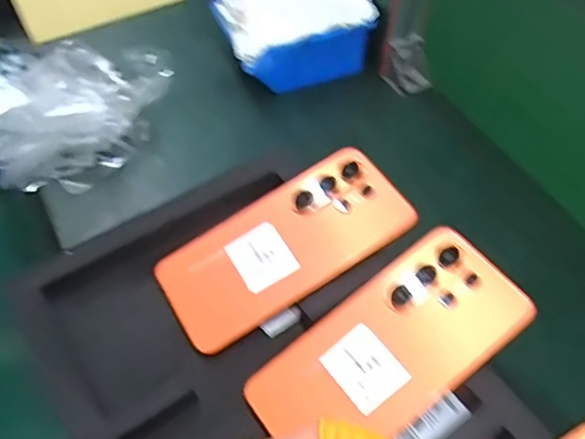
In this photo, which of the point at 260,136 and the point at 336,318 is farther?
the point at 260,136

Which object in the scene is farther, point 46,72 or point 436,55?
point 436,55

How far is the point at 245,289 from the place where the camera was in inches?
14.47

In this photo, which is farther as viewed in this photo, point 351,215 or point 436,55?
point 436,55

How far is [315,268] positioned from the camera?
36.8cm

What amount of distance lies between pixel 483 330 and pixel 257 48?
1.124 ft

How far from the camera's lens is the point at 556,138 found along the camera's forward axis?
2.621 ft

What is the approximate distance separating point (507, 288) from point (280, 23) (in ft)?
1.165

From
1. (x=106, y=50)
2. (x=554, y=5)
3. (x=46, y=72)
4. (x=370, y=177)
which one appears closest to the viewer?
(x=370, y=177)

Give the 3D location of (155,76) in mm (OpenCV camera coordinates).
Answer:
(-130, -136, 527)

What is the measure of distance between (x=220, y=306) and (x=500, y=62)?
60.0cm

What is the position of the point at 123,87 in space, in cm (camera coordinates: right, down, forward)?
(-16.0, -12.4, 52.5)

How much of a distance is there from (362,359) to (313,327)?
1.44 inches

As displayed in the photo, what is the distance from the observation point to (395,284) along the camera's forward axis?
35.2cm

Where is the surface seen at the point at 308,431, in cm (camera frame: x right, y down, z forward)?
(0.7, 8.6, 22.6)

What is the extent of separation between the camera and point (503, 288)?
0.337 meters

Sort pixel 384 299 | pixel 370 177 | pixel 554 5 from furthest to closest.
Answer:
pixel 554 5, pixel 370 177, pixel 384 299

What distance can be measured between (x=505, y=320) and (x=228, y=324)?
0.170m

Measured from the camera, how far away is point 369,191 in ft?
1.280

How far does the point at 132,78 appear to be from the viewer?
0.527 meters

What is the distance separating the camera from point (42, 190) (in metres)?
0.492

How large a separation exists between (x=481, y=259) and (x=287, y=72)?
0.278 meters

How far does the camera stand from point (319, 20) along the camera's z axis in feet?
1.911
